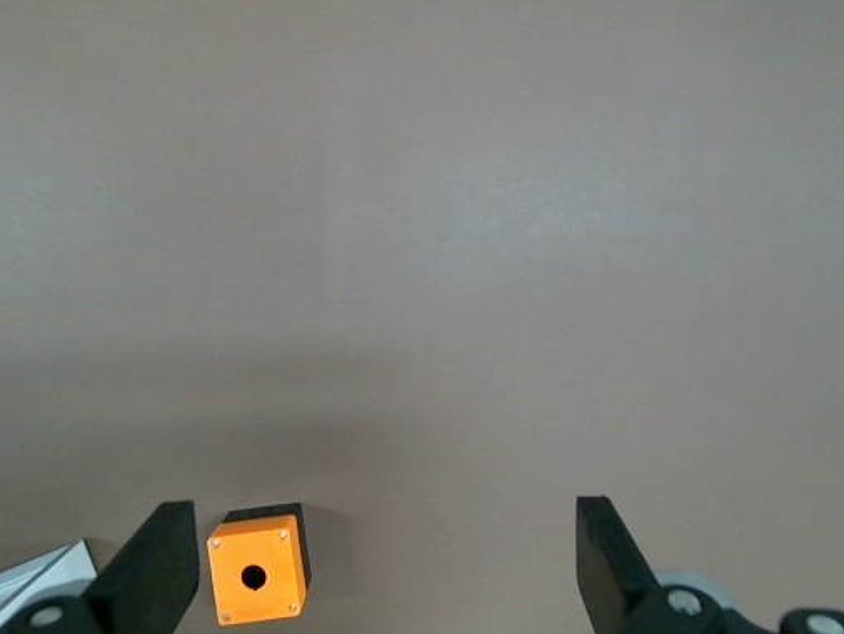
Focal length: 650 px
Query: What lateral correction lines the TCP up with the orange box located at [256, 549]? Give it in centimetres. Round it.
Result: 13 centimetres to the left.
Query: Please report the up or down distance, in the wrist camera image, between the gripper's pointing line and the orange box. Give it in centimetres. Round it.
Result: 22 centimetres down.
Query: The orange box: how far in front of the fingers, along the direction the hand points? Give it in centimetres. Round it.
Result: About 37 centimetres.
